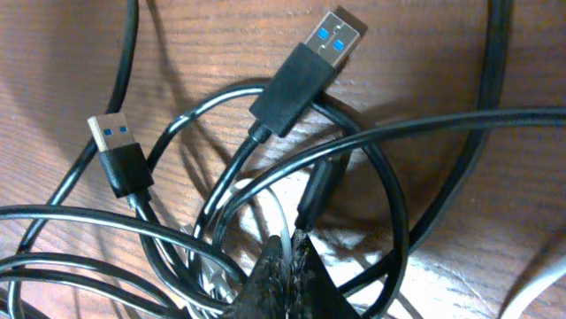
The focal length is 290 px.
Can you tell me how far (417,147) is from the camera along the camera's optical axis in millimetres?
86

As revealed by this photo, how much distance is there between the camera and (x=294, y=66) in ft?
0.300

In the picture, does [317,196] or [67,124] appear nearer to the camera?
[317,196]

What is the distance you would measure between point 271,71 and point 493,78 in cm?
6.5

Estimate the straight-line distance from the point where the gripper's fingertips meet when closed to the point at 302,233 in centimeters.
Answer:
1.2

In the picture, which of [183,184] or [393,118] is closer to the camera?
[393,118]

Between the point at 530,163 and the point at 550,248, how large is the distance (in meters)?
0.024

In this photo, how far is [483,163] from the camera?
8.0 cm

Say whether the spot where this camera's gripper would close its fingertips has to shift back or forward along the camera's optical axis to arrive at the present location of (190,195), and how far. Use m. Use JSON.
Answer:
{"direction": "forward", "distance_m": 0.034}

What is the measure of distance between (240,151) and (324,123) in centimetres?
3.2

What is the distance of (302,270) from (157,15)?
0.374 feet

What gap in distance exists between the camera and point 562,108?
7.0 centimetres

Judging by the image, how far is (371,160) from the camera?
0.086 m

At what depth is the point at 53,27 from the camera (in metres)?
0.148

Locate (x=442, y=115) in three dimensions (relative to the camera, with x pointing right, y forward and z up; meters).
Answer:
(0.045, 0.080, 0.012)

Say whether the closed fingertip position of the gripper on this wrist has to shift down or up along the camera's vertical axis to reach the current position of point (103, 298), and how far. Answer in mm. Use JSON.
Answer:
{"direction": "down", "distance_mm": 53}

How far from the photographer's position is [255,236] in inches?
4.64

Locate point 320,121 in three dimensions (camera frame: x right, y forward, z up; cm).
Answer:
(1.4, 9.8, 1.2)

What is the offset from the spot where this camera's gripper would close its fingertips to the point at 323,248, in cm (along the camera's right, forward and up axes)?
(1.6, 1.1, 0.2)

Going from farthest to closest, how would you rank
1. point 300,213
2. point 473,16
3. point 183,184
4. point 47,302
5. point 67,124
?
point 47,302 > point 67,124 > point 183,184 > point 300,213 > point 473,16

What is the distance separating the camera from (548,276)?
0.257 feet

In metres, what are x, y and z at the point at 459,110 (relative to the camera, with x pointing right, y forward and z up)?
(0.050, 0.080, 0.013)

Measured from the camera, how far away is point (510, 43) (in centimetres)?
7.3

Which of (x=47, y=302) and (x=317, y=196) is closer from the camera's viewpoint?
(x=317, y=196)

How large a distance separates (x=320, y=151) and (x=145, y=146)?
0.090m

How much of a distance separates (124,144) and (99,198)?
7.7cm

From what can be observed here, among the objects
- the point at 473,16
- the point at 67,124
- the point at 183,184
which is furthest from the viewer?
the point at 67,124
